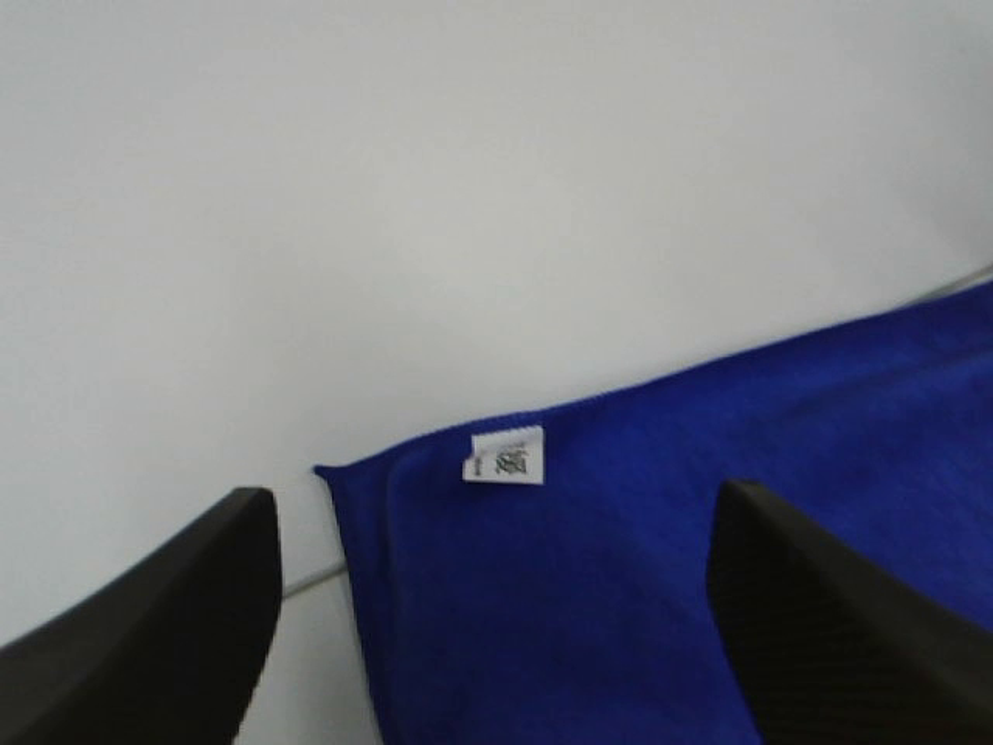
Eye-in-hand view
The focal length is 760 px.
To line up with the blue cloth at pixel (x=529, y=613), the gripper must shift right.
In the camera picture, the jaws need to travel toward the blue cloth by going down.
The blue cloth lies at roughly two hundred fifty-six millimetres from the camera.
